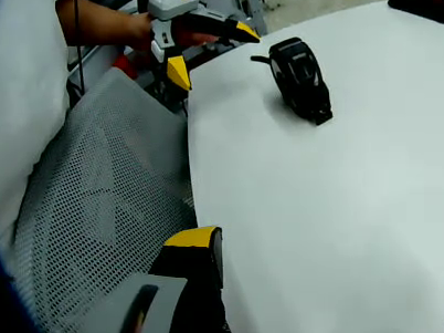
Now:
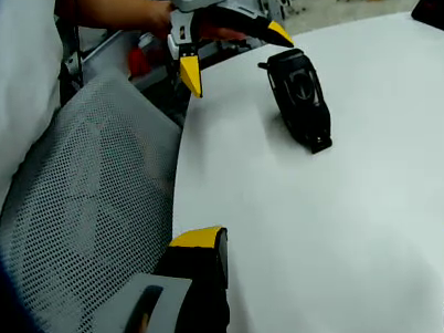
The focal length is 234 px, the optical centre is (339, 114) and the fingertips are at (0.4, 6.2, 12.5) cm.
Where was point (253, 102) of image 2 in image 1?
[254, 89]
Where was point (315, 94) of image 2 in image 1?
[315, 74]
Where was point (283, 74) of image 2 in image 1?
[286, 58]
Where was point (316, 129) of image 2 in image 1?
[317, 105]
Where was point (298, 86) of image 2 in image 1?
[302, 67]
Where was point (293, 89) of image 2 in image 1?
[297, 70]
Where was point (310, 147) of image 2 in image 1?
[315, 120]
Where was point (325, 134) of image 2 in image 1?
[326, 107]
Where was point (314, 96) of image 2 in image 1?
[314, 76]
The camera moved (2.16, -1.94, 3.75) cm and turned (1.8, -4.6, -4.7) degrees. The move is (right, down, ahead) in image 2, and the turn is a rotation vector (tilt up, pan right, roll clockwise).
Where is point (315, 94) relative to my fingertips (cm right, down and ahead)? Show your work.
Same point in image 1: (315, 74)
Lens distortion: small
Corrected for the turn = (315, 74) rotated by (-1.8, 4.6, 4.7) degrees = (337, 81)
Disparity in x = 337 - 315 = 22 px
Pixels from centre = 337 - 339 = -2 px
Depth = (focal length × move right - pixels from centre × move ahead) / disparity = (234 × 2.16 - (-2) × 3.75) / 22 = (505.44 - (-7.5)) / 22 = 512.94 / 22 = 23.3 cm
Right of the camera = (x - centre x) × depth / focal length = (315 - 339) × 23.3 / 234 = -2.4 cm
Down from the camera = (y - centre y) × depth / focal length = (94 - 114) × 23.3 / 234 = -2.0 cm
From the fingertips = (right, down, depth) - fingertips = (-2.4, -2.0, 23.3) - (0.4, 6.2, 12.5) = (-2.8, -8.2, 10.8) cm
Between the fingers? no
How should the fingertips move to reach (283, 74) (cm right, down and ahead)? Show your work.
Same point in image 1: (286, 58)
Lens distortion: small
Corrected for the turn = (286, 58) rotated by (-1.8, 4.6, 4.7) degrees = (310, 63)
Disparity in x = 310 - 283 = 27 px
Pixels from centre = 310 - 339 = -29 px
Depth = (focal length × move right - pixels from centre × move ahead) / disparity = (234 × 2.16 - (-29) × 3.75) / 27 = (505.44 - (-108.75)) / 27 = 614.19 / 27 = 22.7 cm
Right of the camera ≈ -5.6 cm
Down from the camera ≈ -4.0 cm
From the fingertips = (right, down, depth) - fingertips = (-5.6, -4.0, 22.7) - (0.4, 6.2, 12.5) = (-6.0, -10.2, 10.2) cm
Between the fingers? no
